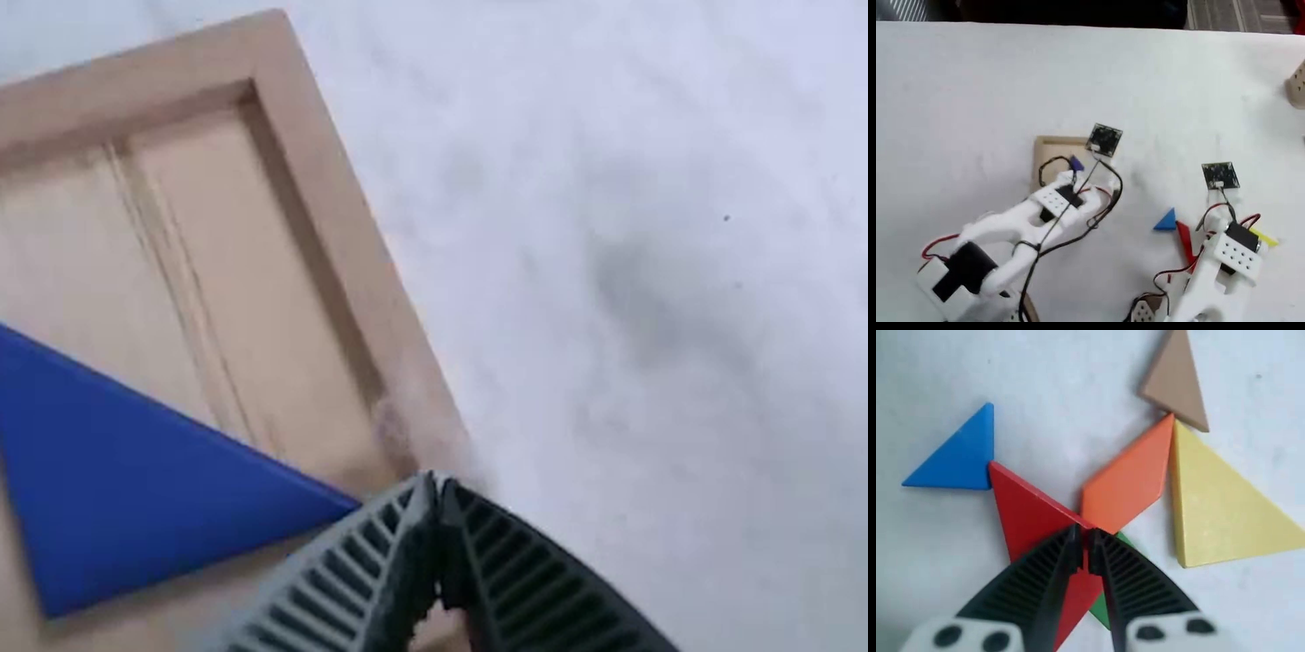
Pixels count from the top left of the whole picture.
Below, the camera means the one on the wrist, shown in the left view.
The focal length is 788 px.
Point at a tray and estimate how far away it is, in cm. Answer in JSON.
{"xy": [334, 235], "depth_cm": 13.9}
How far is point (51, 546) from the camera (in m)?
0.124
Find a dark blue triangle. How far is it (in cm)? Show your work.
Pixel: (118, 482)
Opposite edges: (57, 617), (162, 405)
Apparent size = √((162 - 57)² + (617 - 405)²) = 237 px
Actual size ≈ 3.6 cm
Distance from the camera = focal length · actual size / apparent size = 788 · 3.6 / 237 = 12.0 cm
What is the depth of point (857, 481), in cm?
15.1
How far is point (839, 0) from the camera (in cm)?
16.6
